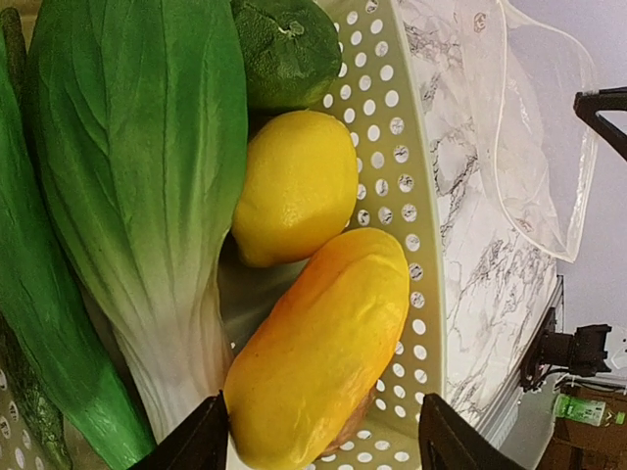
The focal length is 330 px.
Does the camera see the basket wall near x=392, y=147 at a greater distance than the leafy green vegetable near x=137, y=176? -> yes
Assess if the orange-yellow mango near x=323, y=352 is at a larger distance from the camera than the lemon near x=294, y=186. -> no
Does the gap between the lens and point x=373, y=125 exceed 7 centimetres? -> yes
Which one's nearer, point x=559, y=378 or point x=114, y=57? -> point x=114, y=57
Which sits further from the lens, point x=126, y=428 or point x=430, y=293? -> point x=430, y=293
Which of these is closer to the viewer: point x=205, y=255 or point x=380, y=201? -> point x=205, y=255
